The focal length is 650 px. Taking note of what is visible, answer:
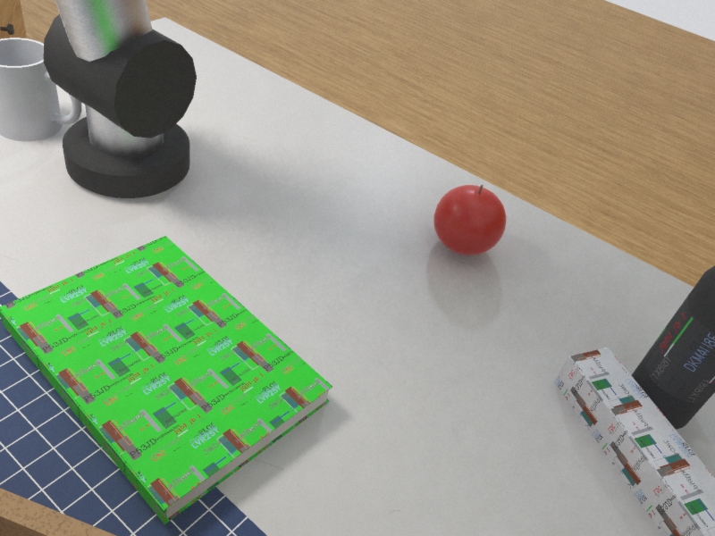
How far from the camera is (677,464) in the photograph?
0.492 meters

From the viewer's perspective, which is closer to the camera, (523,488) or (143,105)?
(523,488)

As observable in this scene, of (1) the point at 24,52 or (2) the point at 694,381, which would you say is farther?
(1) the point at 24,52

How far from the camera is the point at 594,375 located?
0.546 metres

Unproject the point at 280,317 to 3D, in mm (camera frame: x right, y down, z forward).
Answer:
(-70, 45, 587)

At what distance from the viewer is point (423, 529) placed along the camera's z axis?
1.508ft

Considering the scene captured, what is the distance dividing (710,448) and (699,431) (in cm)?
1.8

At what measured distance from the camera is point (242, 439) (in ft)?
1.527

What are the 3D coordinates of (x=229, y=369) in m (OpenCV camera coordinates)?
(-0.101, 0.080, 0.509)

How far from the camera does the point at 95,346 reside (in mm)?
504

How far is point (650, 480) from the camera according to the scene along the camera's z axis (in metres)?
0.491

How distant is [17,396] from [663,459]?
49.1 centimetres

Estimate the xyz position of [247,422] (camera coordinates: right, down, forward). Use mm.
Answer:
(-81, 114, 476)

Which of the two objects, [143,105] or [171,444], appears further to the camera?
[143,105]

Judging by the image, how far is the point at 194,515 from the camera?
440 mm

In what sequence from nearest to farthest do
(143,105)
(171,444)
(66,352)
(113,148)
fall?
(171,444) < (66,352) < (143,105) < (113,148)

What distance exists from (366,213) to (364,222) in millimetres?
17

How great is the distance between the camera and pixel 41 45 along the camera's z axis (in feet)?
2.316

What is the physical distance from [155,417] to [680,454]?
0.398 metres

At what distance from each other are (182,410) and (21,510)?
172 millimetres

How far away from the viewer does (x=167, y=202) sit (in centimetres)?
68.1

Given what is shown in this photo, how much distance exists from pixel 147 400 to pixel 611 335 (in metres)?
0.440

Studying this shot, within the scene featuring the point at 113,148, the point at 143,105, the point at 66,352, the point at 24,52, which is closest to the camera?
the point at 66,352
